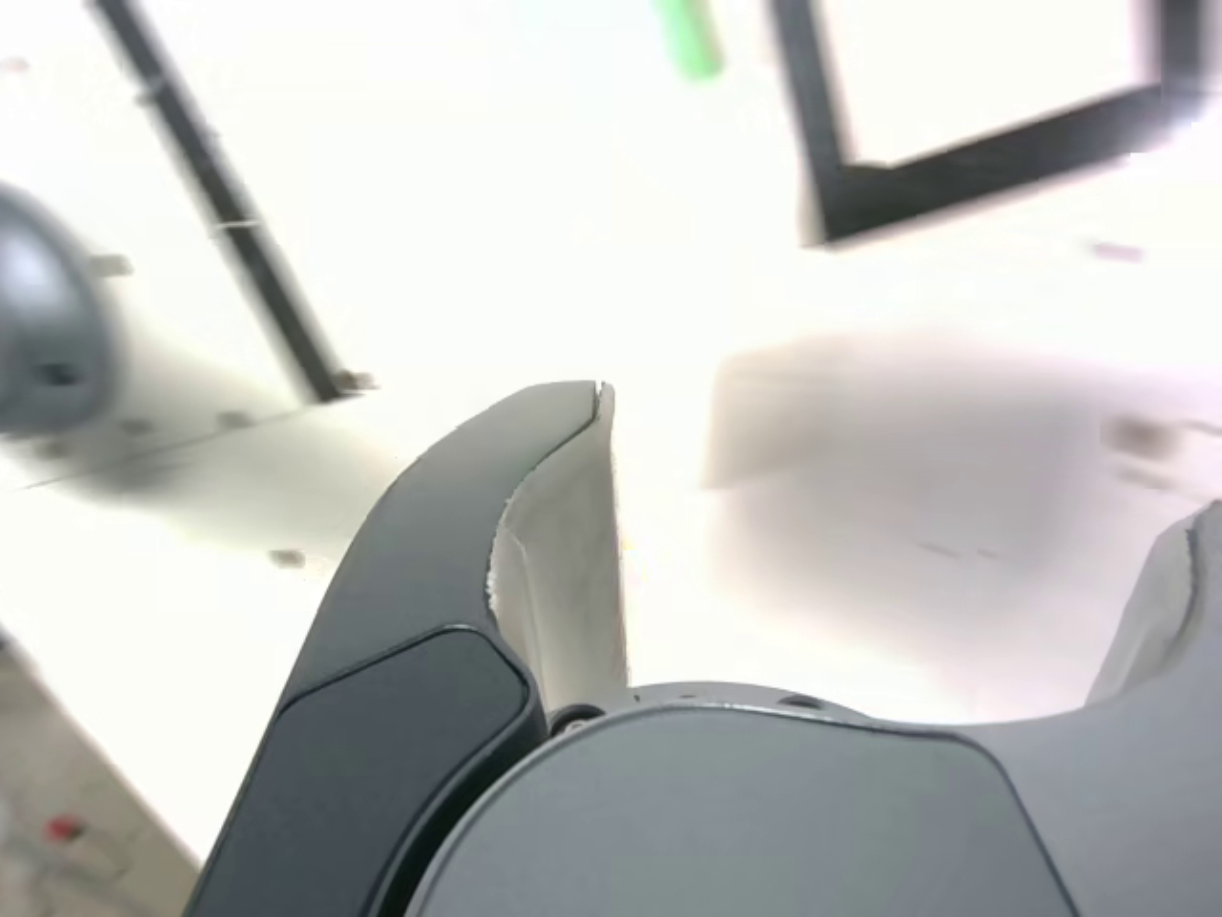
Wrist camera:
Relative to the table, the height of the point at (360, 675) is 178 millimetres.
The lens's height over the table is 222 millimetres.
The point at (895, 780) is 182 millimetres above the table.
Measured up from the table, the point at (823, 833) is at 187 millimetres.
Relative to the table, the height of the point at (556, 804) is 188 millimetres.
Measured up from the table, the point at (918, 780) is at 182 millimetres.
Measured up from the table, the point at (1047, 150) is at 0 millimetres.
